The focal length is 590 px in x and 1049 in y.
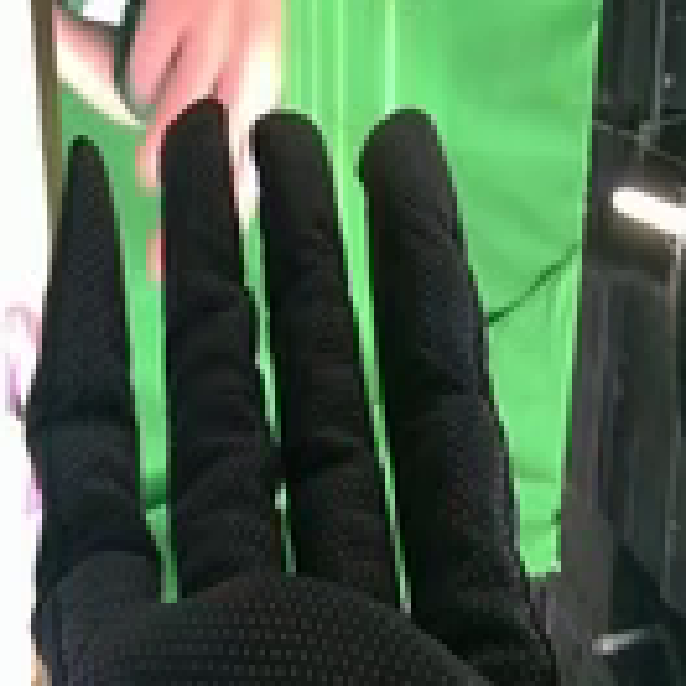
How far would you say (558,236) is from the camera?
57.05 inches

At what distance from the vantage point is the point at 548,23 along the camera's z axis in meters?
1.401

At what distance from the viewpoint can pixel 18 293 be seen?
0.357 m

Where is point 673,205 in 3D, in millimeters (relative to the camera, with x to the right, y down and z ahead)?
(1061, -251, 2033)

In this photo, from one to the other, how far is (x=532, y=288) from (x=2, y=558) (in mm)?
1303

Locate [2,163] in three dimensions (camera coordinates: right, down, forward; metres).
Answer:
(-0.210, -0.062, 0.339)

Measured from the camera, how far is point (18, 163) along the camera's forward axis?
0.366m

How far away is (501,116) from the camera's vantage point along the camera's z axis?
139.7 cm

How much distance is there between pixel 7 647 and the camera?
0.316 metres

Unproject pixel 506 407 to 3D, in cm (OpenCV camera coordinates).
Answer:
(39.7, 9.1, 150.2)

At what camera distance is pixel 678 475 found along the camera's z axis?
2.318 metres

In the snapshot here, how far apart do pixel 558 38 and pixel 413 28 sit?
13.41 inches

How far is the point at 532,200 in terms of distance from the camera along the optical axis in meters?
1.428

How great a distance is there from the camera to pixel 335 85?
133.2 cm
